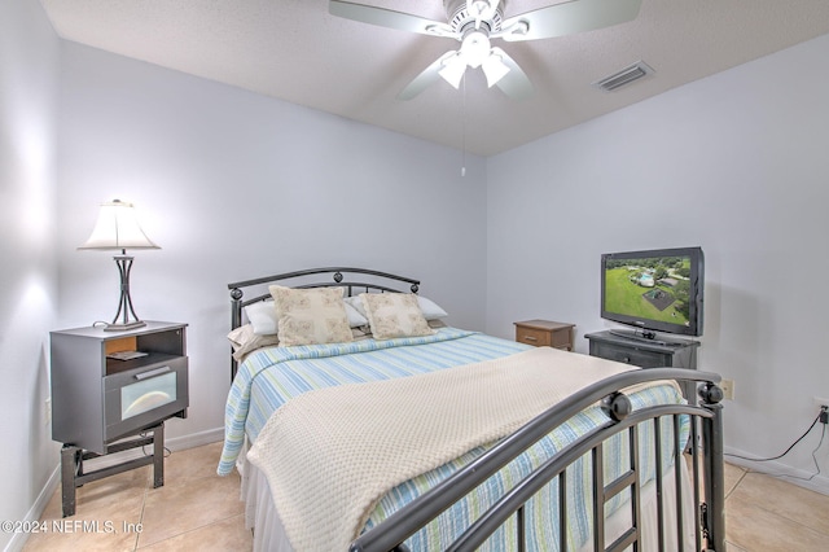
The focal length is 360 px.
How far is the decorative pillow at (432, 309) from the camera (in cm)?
282.2
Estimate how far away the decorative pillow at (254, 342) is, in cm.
219.1
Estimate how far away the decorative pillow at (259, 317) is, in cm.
222.1
